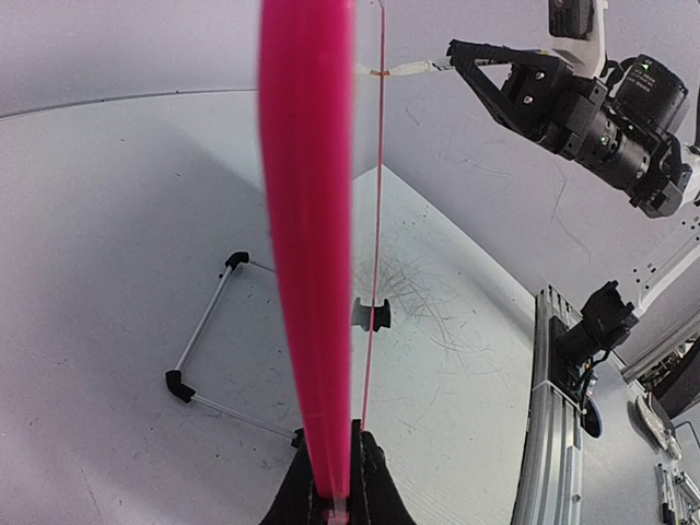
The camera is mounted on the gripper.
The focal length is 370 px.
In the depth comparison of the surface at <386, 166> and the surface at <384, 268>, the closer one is the surface at <384, 268>.
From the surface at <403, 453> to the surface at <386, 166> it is 60.8 centimetres.
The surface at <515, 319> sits 57.7 centimetres from the camera.
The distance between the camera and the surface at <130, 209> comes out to 32.2 centimetres.
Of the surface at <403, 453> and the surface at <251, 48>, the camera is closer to the surface at <403, 453>.
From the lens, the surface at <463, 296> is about 53.8 centimetres away.
